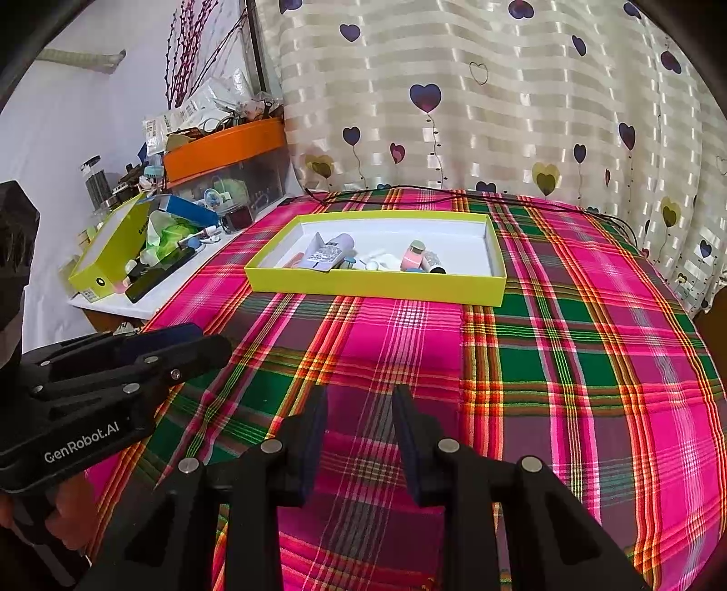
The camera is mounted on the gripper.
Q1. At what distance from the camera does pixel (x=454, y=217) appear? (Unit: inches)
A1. 13.5

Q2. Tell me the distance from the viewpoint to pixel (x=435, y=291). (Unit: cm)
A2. 25.5

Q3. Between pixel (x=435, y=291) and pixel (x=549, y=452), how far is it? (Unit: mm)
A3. 172

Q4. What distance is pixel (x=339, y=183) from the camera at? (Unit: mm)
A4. 608

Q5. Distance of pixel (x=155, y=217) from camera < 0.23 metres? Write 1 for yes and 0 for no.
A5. 0

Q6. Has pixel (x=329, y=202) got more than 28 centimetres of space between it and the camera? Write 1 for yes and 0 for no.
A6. 1

